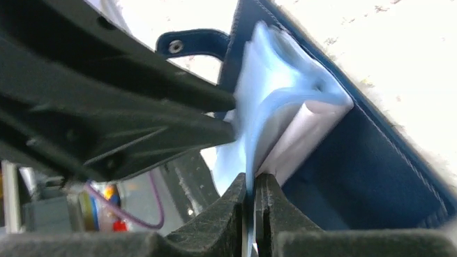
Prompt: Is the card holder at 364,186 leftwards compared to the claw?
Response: no

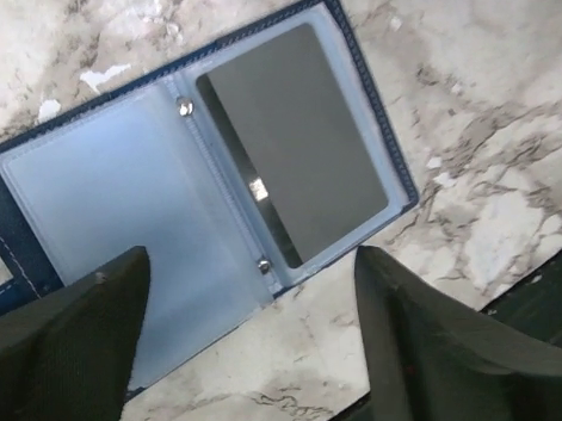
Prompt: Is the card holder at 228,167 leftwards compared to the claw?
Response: yes

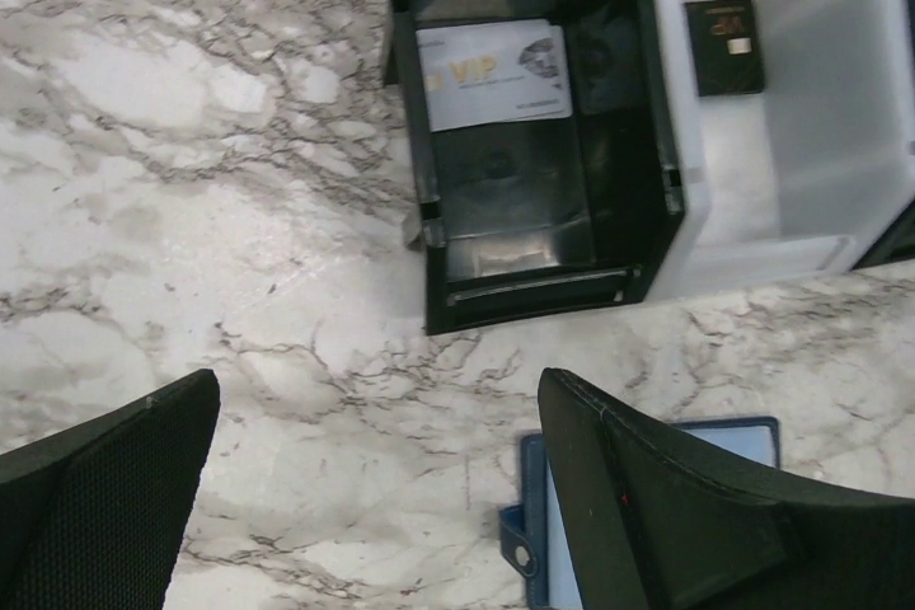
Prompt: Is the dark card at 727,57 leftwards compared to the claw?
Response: no

